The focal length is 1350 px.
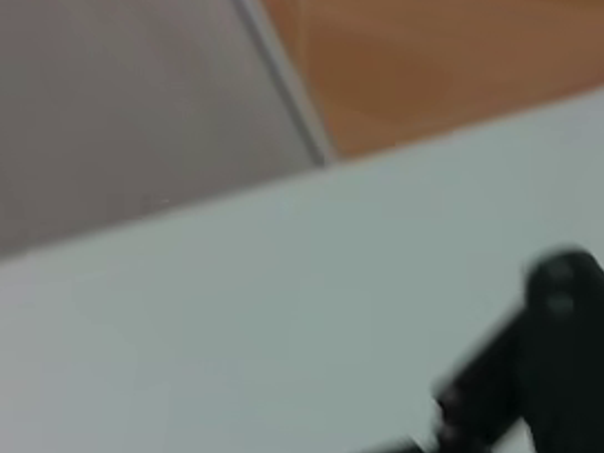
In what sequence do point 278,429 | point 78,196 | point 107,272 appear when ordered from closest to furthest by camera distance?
1. point 278,429
2. point 107,272
3. point 78,196

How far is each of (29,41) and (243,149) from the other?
1.276 ft

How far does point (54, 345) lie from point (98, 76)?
16.96 inches

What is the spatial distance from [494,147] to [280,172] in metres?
0.799

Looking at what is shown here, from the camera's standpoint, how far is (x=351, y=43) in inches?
76.80

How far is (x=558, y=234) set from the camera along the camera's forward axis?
0.510 m

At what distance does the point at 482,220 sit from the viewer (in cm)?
53.1

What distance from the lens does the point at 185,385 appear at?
1.751 ft

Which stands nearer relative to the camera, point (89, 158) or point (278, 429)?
point (278, 429)

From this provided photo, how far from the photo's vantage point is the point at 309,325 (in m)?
0.530

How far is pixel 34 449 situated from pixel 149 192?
1.584 feet

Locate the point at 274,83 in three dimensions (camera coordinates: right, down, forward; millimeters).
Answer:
(-29, -148, 1410)

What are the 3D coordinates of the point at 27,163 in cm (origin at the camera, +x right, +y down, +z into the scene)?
(-16.8, -3.9, 83.5)

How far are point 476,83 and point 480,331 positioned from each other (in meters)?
1.318

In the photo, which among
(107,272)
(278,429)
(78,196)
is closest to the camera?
(278,429)

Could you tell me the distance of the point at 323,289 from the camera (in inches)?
21.28

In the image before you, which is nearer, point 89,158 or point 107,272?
point 107,272

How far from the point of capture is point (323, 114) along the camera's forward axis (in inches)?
73.53

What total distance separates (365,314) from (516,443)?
91 mm

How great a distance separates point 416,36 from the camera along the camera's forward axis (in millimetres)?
1901

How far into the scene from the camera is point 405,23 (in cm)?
193.3

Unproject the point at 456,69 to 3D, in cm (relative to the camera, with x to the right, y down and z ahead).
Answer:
(20.5, -20.8, 181.9)

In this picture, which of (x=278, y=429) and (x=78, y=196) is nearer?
(x=278, y=429)
